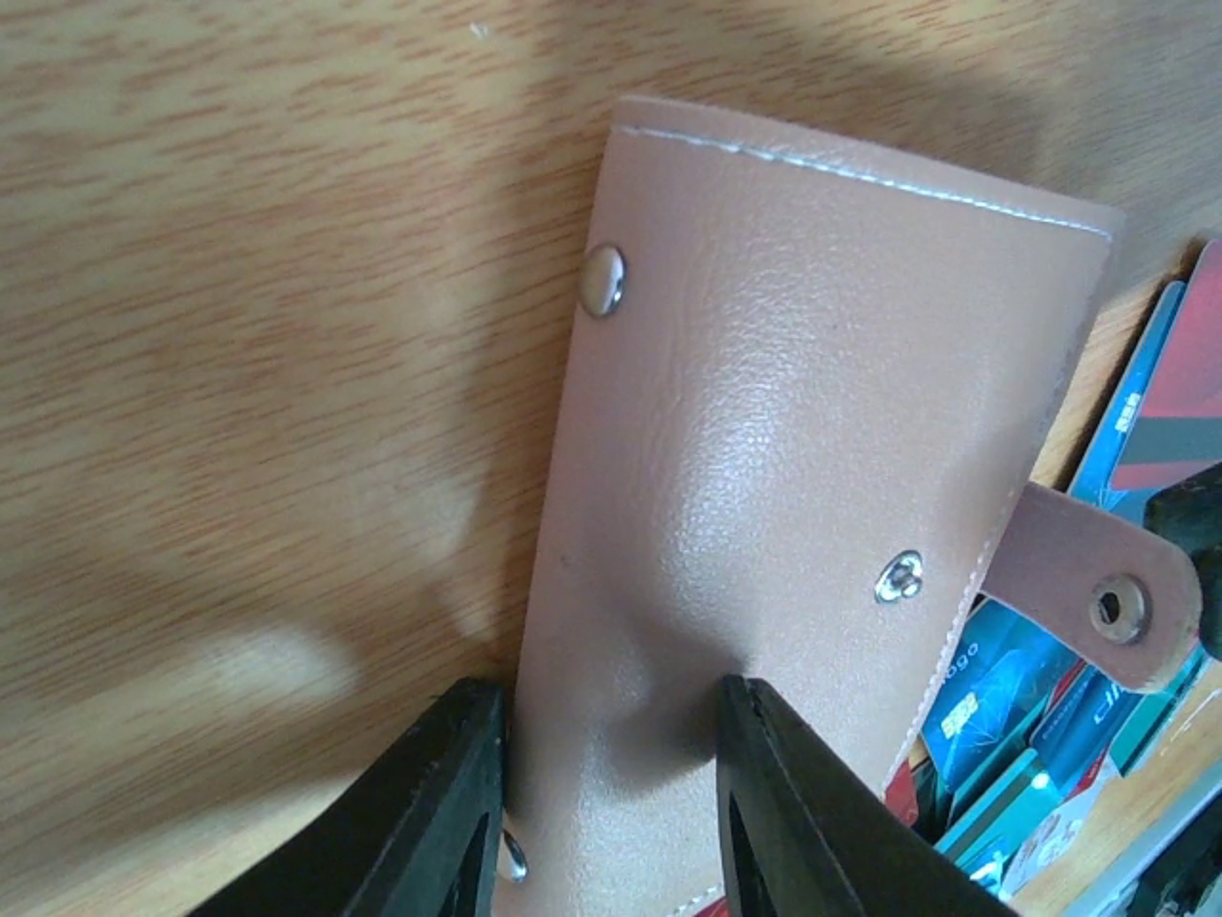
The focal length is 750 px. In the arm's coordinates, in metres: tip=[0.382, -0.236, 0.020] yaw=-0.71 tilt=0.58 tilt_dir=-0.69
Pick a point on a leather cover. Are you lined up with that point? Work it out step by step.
Leather cover: at (816, 392)
Where the gripper would land: (610, 717)
Gap right in the image ~ 0.019 m
Gap up in the image ~ 0.044 m
Image right, in the arm's axes = (cos(yaw), sin(yaw)) = (cos(-0.71), sin(-0.71)) = (0.758, -0.652)
Image up, in the arm's axes = (-sin(yaw), cos(yaw)) = (0.652, 0.758)
Move = gap right * image right + gap up * image up = 0.019 * (0.758, -0.652) + 0.044 * (0.652, 0.758) = (0.043, 0.021) m
Goal = tip + move = (0.382, -0.236) + (0.043, 0.021) = (0.425, -0.215) m
Length of the move = sqrt(0.043**2 + 0.021**2) = 0.048 m
Lined up (within 0.02 m)? 0.048 >= 0.02, so no
